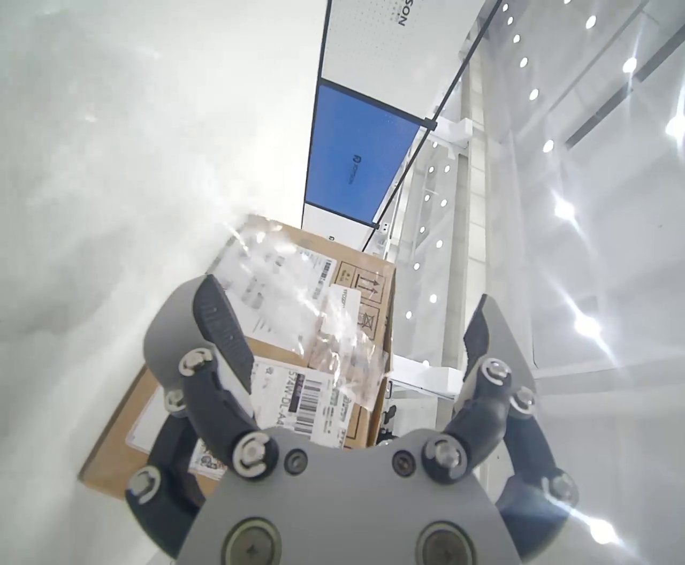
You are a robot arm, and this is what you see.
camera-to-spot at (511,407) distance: 0.08 meters.
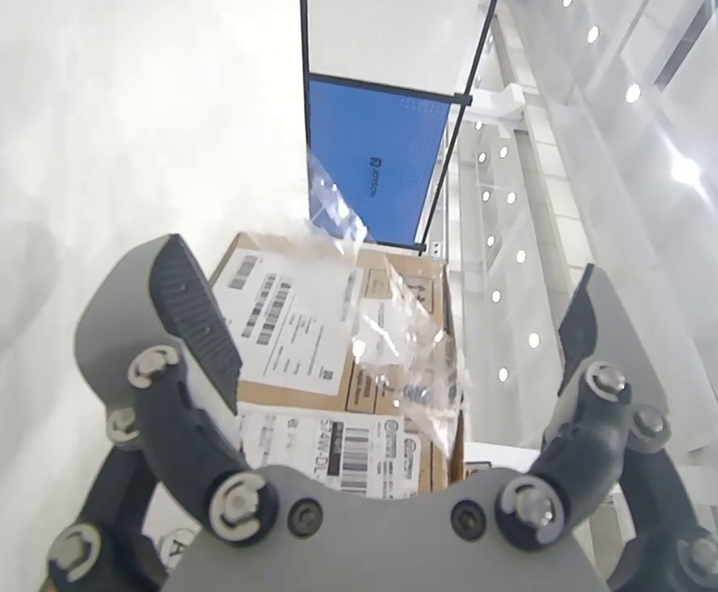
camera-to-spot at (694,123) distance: 3.88 meters.
